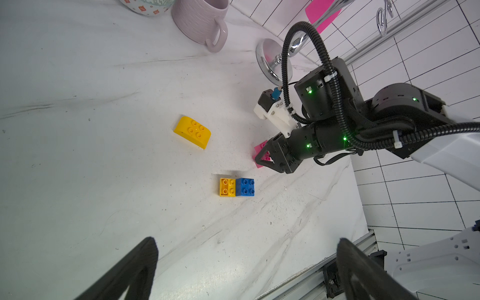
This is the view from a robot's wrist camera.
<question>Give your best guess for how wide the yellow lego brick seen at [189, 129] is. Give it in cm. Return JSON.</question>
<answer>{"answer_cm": 3.5}</answer>
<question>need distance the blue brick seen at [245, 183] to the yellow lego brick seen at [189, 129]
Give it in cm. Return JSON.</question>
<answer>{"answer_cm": 14.0}</answer>
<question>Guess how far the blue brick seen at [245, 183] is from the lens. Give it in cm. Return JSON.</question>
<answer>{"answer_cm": 32.2}</answer>
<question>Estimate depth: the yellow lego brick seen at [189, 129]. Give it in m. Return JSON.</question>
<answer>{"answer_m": 0.300}</answer>
